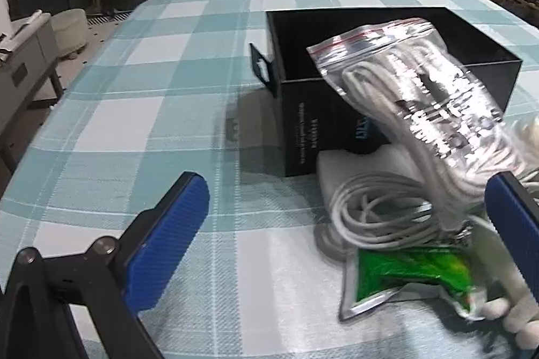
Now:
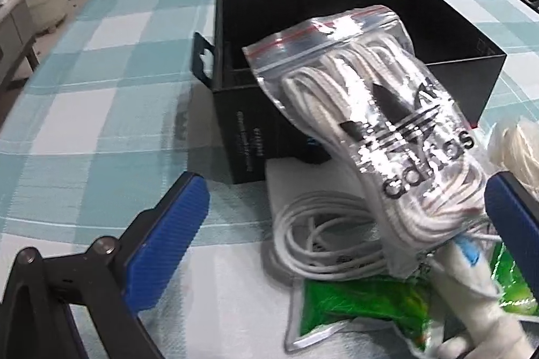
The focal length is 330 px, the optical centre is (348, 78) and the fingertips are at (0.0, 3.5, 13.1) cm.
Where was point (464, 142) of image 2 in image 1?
[495, 117]
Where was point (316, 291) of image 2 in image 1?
[370, 261]
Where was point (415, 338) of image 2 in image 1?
[461, 300]
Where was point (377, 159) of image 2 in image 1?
[426, 128]
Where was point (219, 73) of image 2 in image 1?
[282, 71]
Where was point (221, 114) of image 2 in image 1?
[286, 105]
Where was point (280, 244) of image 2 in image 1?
[337, 218]
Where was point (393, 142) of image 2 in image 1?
[438, 116]
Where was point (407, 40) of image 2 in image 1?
[442, 44]
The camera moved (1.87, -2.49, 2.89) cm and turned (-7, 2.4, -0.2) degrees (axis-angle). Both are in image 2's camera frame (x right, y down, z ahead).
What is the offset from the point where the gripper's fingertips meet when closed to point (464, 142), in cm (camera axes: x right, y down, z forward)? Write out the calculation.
Match in image 1: (495, 117)
Lens distortion: significant, but it mostly cancels in the depth
Corrected for the turn = (495, 117) rotated by (7, -2.4, 0.2) degrees = (478, 77)
Shift in y = 77 - 142 = -65 px
Pixels from centre = 77 - 78 = -1 px
Depth = (focal length × move down - pixels from centre × move ahead) / shift = (330 × (-2.49) - (-1) × 2.89) / (-65) = (-821.7 - (-2.89)) / (-65) = -818.81 / (-65) = 12.6 cm
Right of the camera ≈ 4.7 cm
Down from the camera ≈ 2.6 cm
From the fingertips = (right, down, depth) - fingertips = (4.7, 2.6, 12.6) - (0.0, 3.5, 13.1) = (4.7, -0.9, -0.5) cm
Between the fingers? maybe
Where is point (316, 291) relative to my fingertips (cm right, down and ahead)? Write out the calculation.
Match in image 1: (370, 261)
Lens distortion: too large to triangulate
Depth ≈ 12.6 cm
Right of the camera ≈ -1.5 cm
Down from the camera ≈ 9.6 cm
From the fingertips = (right, down, depth) - fingertips = (-1.5, 9.6, 12.6) - (0.0, 3.5, 13.1) = (-1.5, 6.1, -0.5) cm
Between the fingers? no
